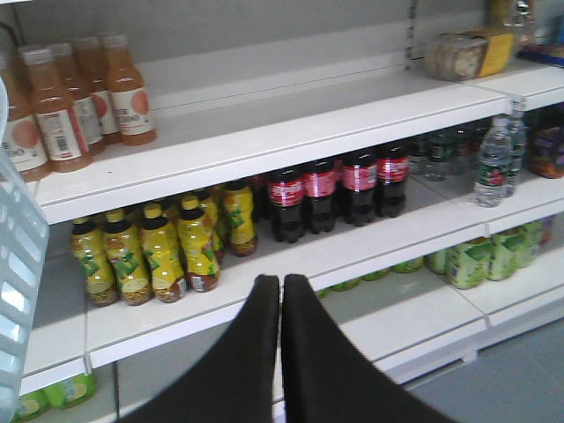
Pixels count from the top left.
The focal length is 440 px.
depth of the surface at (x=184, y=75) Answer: It's roughly 97.8 cm from the lens.
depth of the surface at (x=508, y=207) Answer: It's roughly 109.0 cm from the lens.
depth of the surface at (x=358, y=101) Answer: It's roughly 96.3 cm from the lens.
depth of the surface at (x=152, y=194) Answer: It's roughly 69.6 cm from the lens.
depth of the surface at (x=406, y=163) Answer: It's roughly 101.7 cm from the lens.
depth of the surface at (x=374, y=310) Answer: It's roughly 116.0 cm from the lens.
